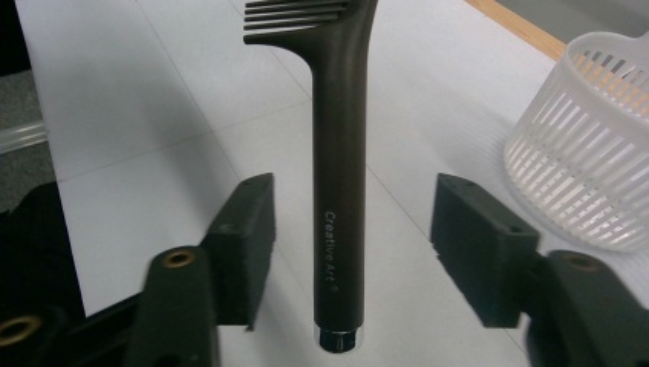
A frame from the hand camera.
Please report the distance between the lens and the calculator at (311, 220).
not in view
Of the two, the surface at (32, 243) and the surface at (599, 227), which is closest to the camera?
the surface at (599, 227)
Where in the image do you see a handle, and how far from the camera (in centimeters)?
(337, 190), 8.4 centimeters
